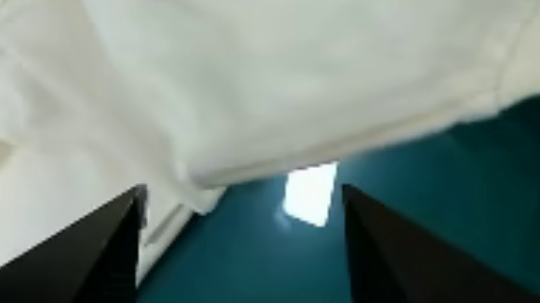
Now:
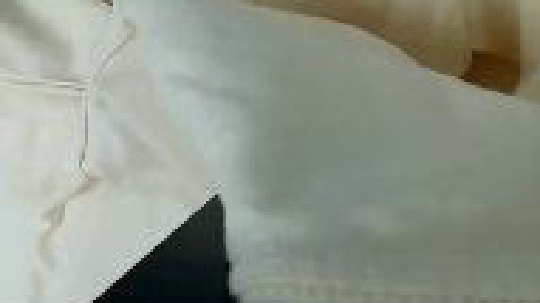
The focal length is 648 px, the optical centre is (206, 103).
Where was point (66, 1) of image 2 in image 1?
out of view
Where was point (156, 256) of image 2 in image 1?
on the gripper
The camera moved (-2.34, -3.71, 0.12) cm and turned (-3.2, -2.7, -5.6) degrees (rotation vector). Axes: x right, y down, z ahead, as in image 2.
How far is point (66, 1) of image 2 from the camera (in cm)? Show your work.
Same point in image 1: out of view, so can't triangulate
Estimated depth ~ 28.9 cm
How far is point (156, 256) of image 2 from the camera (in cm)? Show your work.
Same point in image 1: it moves with the camera, so can't triangulate
Estimated depth ~ 12.0 cm
